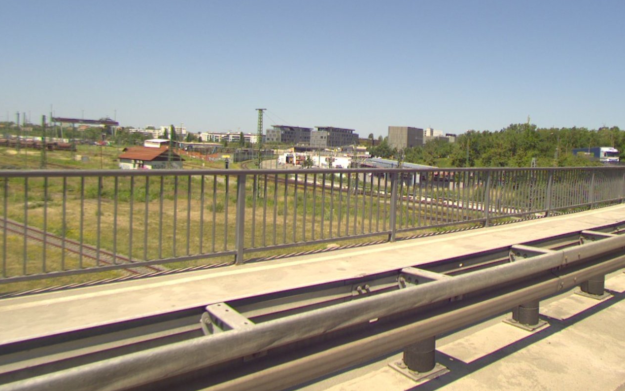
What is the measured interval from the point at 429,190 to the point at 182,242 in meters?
41.2

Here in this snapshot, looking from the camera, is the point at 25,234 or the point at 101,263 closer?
the point at 101,263

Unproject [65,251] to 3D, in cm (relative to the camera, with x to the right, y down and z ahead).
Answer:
(-1971, 419, 4159)

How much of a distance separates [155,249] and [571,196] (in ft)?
124

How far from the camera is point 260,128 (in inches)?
2933

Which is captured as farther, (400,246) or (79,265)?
(400,246)

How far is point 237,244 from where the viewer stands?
4580cm

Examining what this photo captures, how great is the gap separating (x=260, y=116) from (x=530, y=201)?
6719cm

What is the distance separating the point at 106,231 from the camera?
166ft

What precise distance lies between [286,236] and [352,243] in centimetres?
720

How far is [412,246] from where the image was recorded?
46440mm

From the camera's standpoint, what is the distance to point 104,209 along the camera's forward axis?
214 feet

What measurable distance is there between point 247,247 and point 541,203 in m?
36.8

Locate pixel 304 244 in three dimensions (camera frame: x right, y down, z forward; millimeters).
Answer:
(-588, 4392, 46279)

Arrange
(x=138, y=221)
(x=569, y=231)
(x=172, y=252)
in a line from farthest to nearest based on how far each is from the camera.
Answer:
(x=138, y=221) → (x=172, y=252) → (x=569, y=231)

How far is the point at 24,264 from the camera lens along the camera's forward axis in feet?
121

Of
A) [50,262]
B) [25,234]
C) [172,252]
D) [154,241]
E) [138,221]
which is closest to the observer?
[50,262]

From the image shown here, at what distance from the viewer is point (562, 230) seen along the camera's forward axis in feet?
26.0

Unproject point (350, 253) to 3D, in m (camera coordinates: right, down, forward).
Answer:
(3.42, 4.87, 43.08)

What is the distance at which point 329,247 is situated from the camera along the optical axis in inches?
1710

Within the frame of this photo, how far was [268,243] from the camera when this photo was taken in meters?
46.6

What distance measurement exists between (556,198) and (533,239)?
315 centimetres
